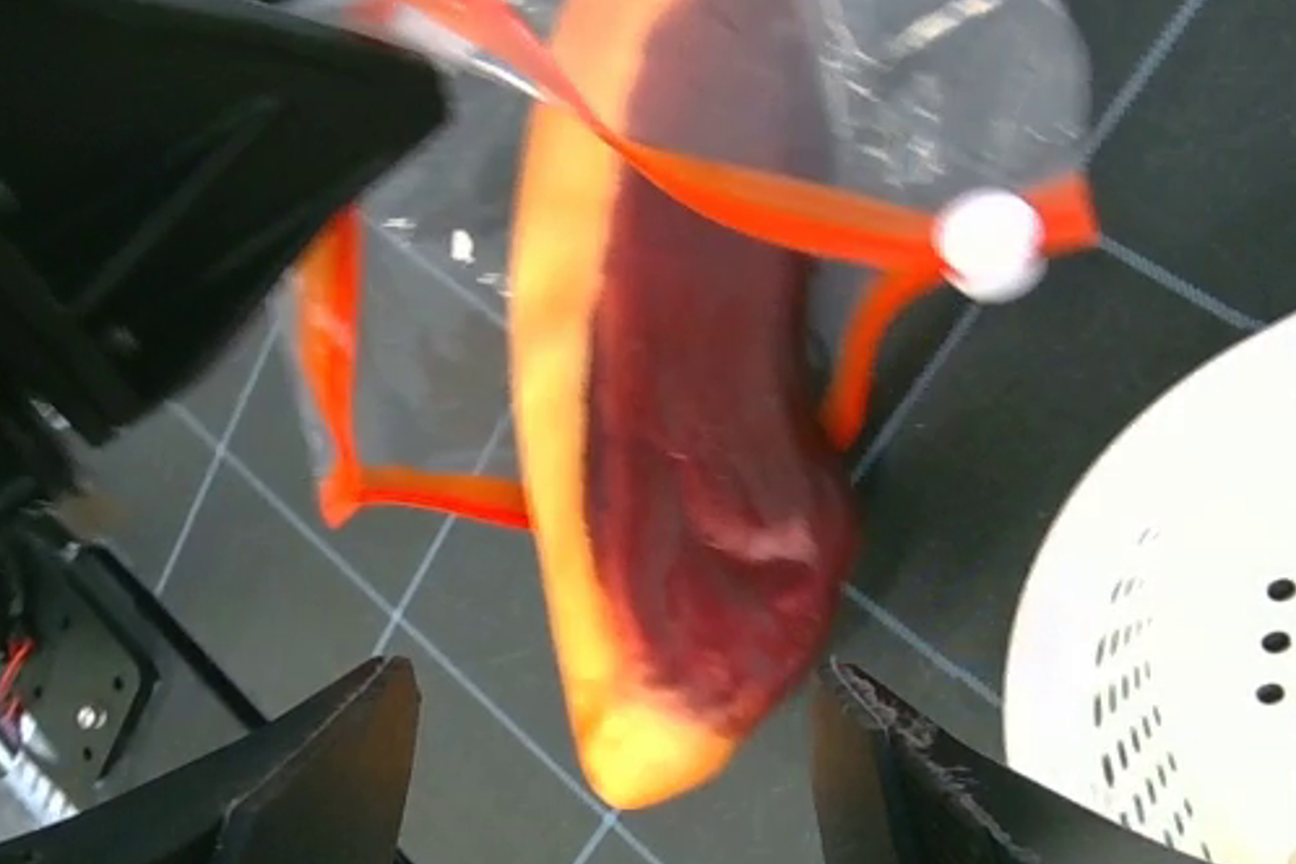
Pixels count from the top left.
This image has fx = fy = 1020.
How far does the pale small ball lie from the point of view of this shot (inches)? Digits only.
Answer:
6.8
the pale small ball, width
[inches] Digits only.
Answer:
0.7
